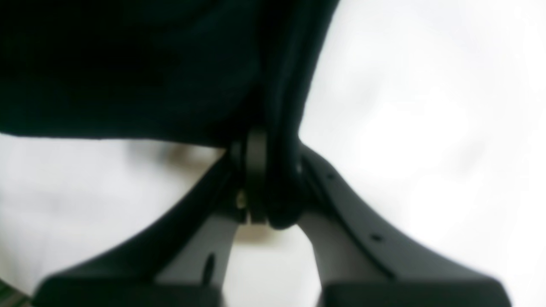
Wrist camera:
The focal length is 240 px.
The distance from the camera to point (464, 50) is 13.8 cm.
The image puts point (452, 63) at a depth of 13.9 cm.
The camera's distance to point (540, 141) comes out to 14.4 cm.
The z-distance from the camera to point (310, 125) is 14.8 cm.
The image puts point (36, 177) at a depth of 15.3 cm.
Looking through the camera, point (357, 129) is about 14.7 cm away.
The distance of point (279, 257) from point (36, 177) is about 16.7 cm.
